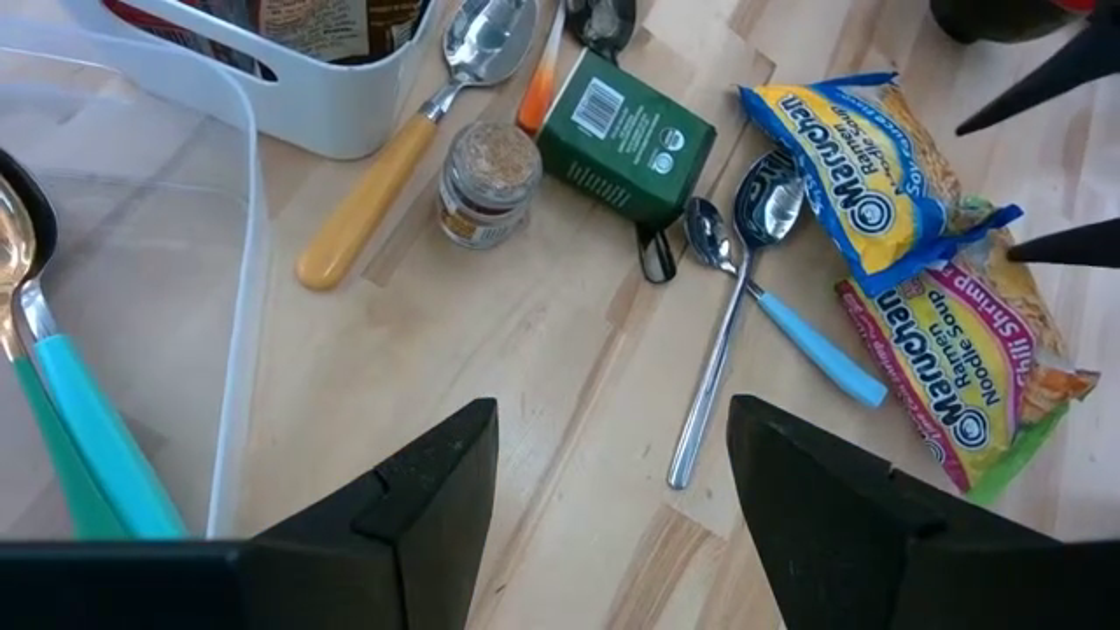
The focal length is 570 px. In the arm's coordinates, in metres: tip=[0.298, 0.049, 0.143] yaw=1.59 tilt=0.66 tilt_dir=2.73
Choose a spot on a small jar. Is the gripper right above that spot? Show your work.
Small jar: at (482, 175)
Where the gripper would land: (481, 445)
Gap right in the picture ≈ -0.012 m
Gap up in the picture ≈ 0.102 m
Picture right, in the arm's axes = (cos(yaw), sin(yaw)) = (cos(1.59), sin(1.59)) = (-0.019, 1.000)
Picture up, in the arm's axes = (-sin(yaw), cos(yaw)) = (-1.000, -0.019)
Move = gap right * picture right + gap up * picture up = -0.012 * (-0.019, 1.000) + 0.102 * (-1.000, -0.019) = (-0.102, -0.014) m
Target = tip + move = (0.298, 0.049) + (-0.102, -0.014) = (0.196, 0.035) m
Distance to move = sqrt((-0.102)^2 + (-0.014)^2) = 0.103 m
Lined up (within 0.02 m)? 0.103 >= 0.02, so no
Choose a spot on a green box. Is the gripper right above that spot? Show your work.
Green box: at (611, 130)
Where the gripper would land: (481, 445)
Gap right in the picture ≈ 0.054 m
Gap up in the picture ≈ 0.150 m
Picture right, in the arm's axes = (cos(yaw), sin(yaw)) = (cos(1.59), sin(1.59)) = (-0.019, 1.000)
Picture up, in the arm's axes = (-sin(yaw), cos(yaw)) = (-1.000, -0.019)
Move = gap right * picture right + gap up * picture up = 0.054 * (-0.019, 1.000) + 0.150 * (-1.000, -0.019) = (-0.151, 0.051) m
Target = tip + move = (0.298, 0.049) + (-0.151, 0.051) = (0.147, 0.100) m
Distance to move = sqrt((-0.151)^2 + 0.051^2) = 0.159 m
Lined up (within 0.02 m)? 0.159 >= 0.02, so no
